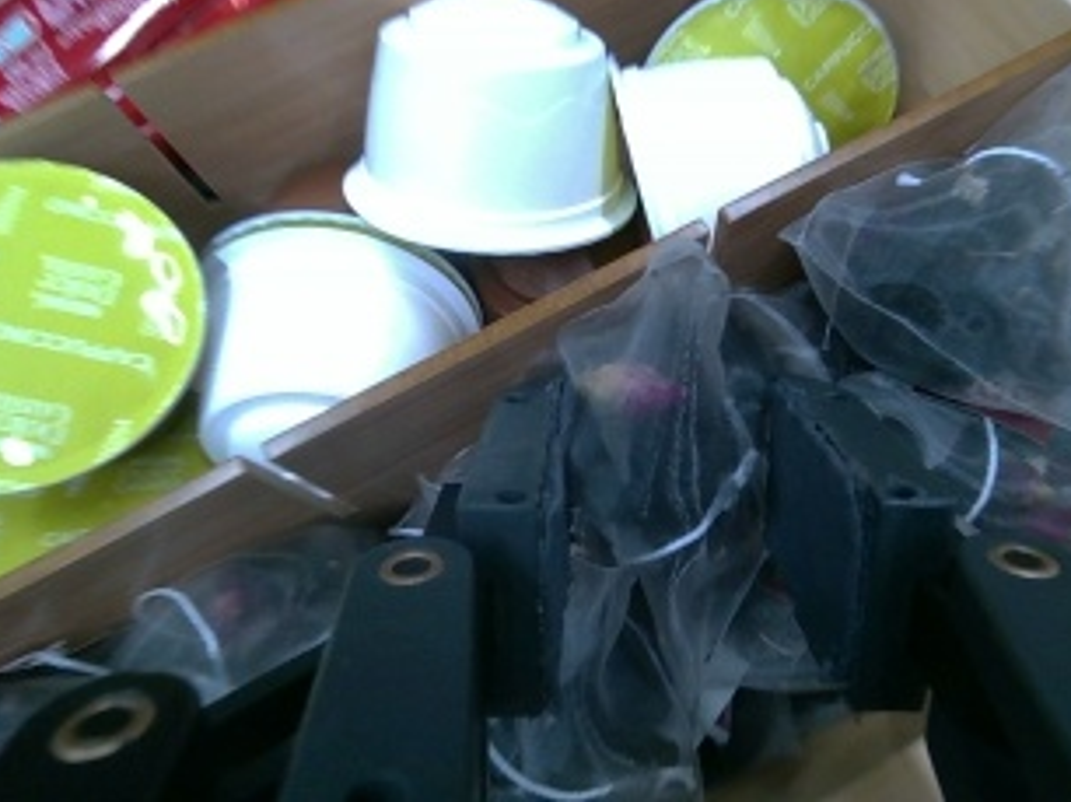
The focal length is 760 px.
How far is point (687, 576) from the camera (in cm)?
9.3
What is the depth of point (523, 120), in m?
0.12
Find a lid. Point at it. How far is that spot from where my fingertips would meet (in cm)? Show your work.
Where the fingertips would meet: pixel (664, 426), depth ≈ 11.2 cm
Lid: pixel (29, 267), depth ≈ 11.3 cm
Ahead = object depth − fingertip depth = 11.3 − 11.2 = 0.1 cm
Right of the fingertips ≈ -9.5 cm
Down from the fingertips ≈ -2.3 cm
Straight-line distance = √(ahead² + right² + down²) = √(0.1² + (-9.5)² + (-2.3)²) = 9.8 cm
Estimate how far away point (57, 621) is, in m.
0.10
